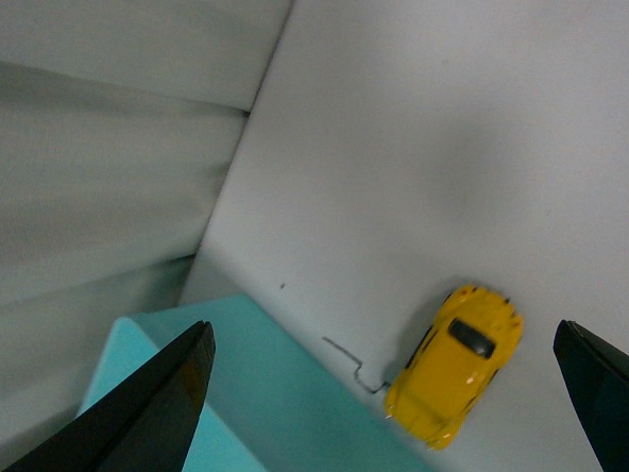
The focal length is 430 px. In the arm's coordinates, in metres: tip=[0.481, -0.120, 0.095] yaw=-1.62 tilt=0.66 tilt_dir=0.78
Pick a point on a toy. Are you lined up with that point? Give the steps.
Toy: at (473, 337)
Spot straight below the gripper: (495, 250)
Error right in the image ≈ -0.003 m
Error up in the image ≈ -0.044 m
Image right, in the arm's axes = (cos(yaw), sin(yaw)) = (cos(-1.62), sin(-1.62)) = (-0.049, -0.999)
Image up, in the arm's axes = (-sin(yaw), cos(yaw)) = (0.999, -0.049)
Move = error right × image right + error up × image up = -0.003 × (-0.049, -0.999) + (-0.044) × (0.999, -0.049) = (-0.044, 0.005) m
New position = tip + move = (0.481, -0.120) + (-0.044, 0.005) = (0.437, -0.115) m
Distance to move = √((-0.044)² + 0.005²) = 0.044 m
Lined up (within 0.02 m)? 0.044 ≥ 0.02, so no
